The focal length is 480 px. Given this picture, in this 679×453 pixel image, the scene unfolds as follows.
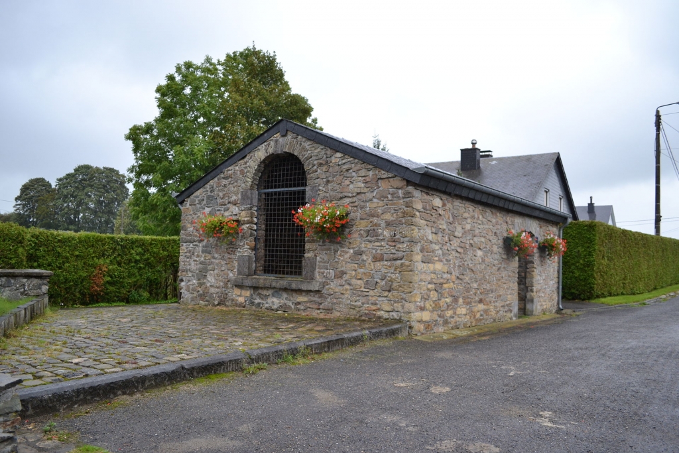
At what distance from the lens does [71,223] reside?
42.6 m

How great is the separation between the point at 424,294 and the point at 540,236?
243 inches

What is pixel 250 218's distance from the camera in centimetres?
1045

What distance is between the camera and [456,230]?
9164mm

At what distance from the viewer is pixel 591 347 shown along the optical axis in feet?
24.6

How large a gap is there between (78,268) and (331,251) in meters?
6.77

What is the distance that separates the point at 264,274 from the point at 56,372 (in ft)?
19.8

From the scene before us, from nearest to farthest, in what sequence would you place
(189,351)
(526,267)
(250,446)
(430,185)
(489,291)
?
(250,446) → (189,351) → (430,185) → (489,291) → (526,267)

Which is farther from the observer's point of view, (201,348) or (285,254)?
(285,254)

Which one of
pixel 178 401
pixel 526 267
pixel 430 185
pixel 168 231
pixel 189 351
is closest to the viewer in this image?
pixel 178 401

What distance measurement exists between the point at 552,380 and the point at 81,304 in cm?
1082

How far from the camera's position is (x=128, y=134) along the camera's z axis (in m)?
23.5

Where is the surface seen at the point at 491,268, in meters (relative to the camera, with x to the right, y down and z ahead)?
(3.23, 0.89, 10.33)

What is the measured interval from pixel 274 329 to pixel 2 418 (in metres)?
4.57

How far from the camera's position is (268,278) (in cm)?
990

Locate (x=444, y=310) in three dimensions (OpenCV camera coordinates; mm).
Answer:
(1896, 1520, 8742)

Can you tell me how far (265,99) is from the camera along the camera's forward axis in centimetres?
2442

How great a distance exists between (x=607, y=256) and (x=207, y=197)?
14357 mm

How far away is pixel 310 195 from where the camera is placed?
30.8ft

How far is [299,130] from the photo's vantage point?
9.75 metres

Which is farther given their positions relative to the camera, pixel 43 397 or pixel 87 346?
pixel 87 346

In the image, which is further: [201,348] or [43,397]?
[201,348]

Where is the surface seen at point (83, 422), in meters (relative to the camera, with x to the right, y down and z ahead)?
(-1.88, 1.44, 3.57)
